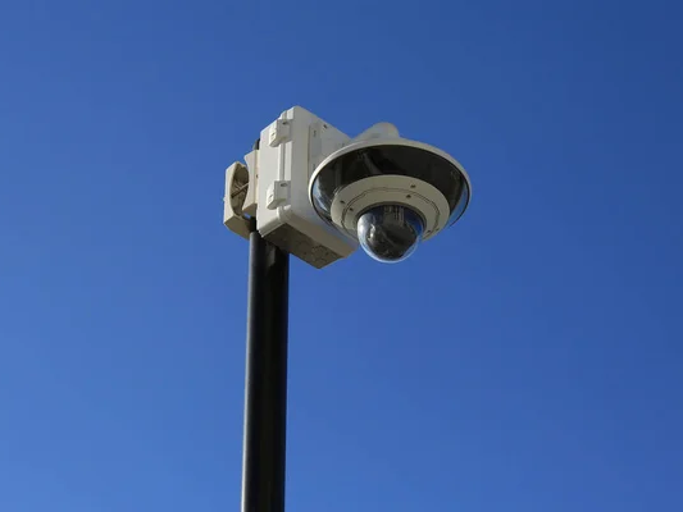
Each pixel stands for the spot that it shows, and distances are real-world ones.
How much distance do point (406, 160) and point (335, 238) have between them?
1.68ft

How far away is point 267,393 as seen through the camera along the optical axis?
3.47m

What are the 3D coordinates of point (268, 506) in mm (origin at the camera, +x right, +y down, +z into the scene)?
(-200, 686, 3264)

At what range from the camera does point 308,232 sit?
3810 millimetres

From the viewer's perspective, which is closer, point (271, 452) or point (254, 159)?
point (271, 452)

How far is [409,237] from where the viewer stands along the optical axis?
353 centimetres

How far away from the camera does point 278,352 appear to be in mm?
3561

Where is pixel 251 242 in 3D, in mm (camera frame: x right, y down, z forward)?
(-295, -44, 3918)

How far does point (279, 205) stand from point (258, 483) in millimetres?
932

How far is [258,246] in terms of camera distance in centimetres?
386

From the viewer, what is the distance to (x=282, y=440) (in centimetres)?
341

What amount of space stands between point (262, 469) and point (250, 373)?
1.01 ft

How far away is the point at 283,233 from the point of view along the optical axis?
12.5 feet

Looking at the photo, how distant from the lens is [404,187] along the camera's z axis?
11.5ft

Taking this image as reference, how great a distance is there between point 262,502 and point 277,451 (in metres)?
0.18

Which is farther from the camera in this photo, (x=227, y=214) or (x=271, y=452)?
(x=227, y=214)

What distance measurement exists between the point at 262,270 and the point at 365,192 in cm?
46

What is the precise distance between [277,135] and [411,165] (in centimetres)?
64

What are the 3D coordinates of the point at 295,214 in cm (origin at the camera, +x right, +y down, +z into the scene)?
(-15, -13, 375)

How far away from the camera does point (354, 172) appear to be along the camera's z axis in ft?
11.5
